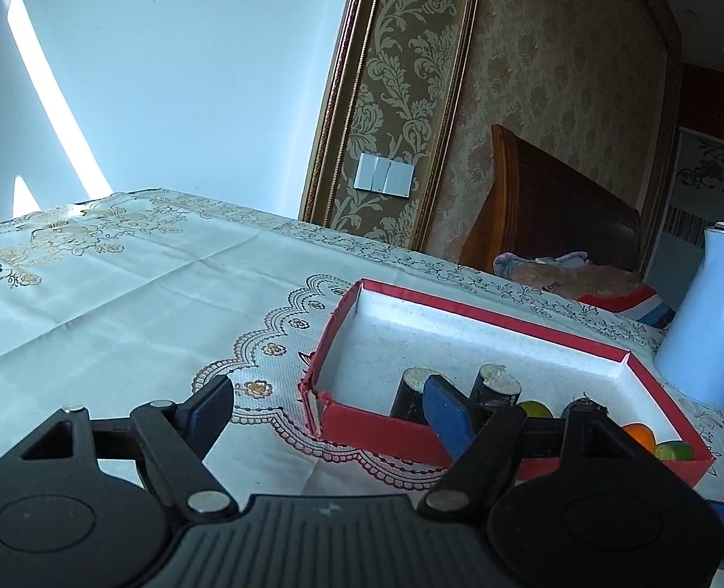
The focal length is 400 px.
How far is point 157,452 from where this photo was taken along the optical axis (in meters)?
0.071

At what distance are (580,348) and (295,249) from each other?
0.375m

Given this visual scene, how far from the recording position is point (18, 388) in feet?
0.544

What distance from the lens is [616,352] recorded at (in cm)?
37.9

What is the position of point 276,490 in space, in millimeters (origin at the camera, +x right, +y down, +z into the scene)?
(-39, 95, 175)

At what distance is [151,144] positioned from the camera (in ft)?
2.437

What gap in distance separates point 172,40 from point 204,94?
147mm

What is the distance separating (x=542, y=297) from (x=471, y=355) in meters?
0.357

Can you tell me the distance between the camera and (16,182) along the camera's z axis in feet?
1.968

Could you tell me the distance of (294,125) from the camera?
2.836ft

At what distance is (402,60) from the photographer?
901 millimetres

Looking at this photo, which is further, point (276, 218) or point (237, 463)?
point (276, 218)

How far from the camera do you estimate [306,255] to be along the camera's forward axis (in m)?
0.523

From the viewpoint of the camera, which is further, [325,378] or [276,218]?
[276,218]

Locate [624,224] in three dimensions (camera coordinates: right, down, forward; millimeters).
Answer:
(1564, -398, 2016)

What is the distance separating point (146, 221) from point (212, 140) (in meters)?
0.393

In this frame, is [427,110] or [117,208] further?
[427,110]

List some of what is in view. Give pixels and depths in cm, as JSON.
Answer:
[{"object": "wooden headboard", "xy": [551, 212], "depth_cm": 141.6}, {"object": "floral tablecloth", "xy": [117, 298], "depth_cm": 29.4}, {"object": "white wall", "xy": [117, 87], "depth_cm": 65.0}]
